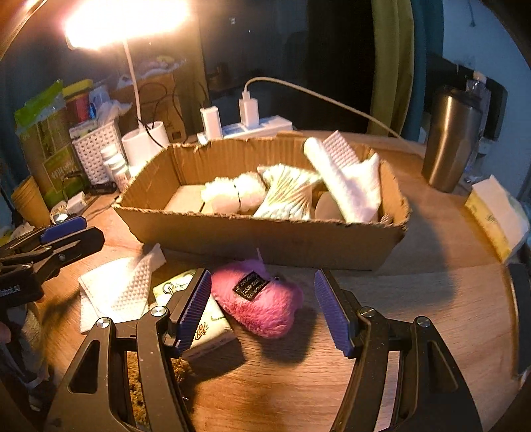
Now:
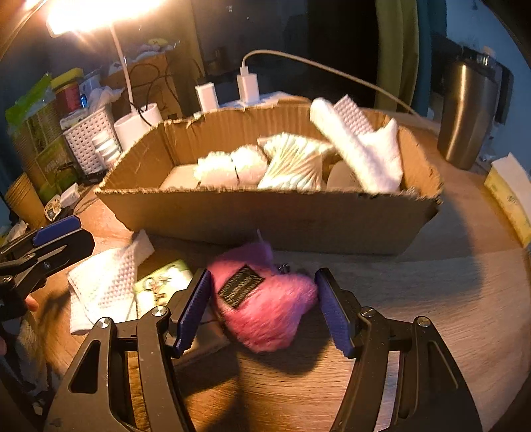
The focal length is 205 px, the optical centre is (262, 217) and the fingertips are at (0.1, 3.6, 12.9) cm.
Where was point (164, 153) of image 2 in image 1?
[172, 173]
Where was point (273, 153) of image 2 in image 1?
[271, 181]
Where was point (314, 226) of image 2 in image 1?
[302, 247]
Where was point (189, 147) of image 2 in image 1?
[195, 169]
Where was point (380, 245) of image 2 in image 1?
[357, 262]
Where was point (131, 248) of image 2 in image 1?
[146, 258]
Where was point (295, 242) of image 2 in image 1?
[287, 259]
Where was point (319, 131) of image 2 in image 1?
[311, 164]
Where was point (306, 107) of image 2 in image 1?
[300, 141]
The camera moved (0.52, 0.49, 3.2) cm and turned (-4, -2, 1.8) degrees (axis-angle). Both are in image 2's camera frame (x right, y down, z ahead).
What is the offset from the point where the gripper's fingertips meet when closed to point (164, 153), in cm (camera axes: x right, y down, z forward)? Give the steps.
In image 1: (172, 173)
Lens distortion: too large to triangulate
Estimated depth ≈ 22.9 cm
Right of the camera ≈ -12.4 cm
Down from the camera ≈ -8.1 cm
From the fingertips = (right, down, depth) − fingertips = (-12.4, -8.1, 22.9) − (0.1, 3.6, 12.9) = (-12.5, -11.7, 10.0) cm
Between the fingers? no
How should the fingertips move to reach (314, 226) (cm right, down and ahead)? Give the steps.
In image 1: (302, 247)
Lens distortion: small
With the camera's turn undone = (302, 247) rotated by (4, 2, -1.8) degrees = (310, 231)
Parallax in y = 231 − 226 = 5 px, too small to triangulate
Estimated depth ≈ 11.7 cm
Right of the camera = (x − centre x) × depth ÷ focal length = (314 − 262) × 11.7 ÷ 205 = 3.0 cm
Down from the camera = (y − centre y) × depth ÷ focal length = (226 − 217) × 11.7 ÷ 205 = 0.5 cm
From the fingertips = (right, down, depth) − fingertips = (3.0, 0.5, 11.7) − (0.1, 3.6, 12.9) = (2.9, -3.1, -1.2) cm
Between the fingers? no
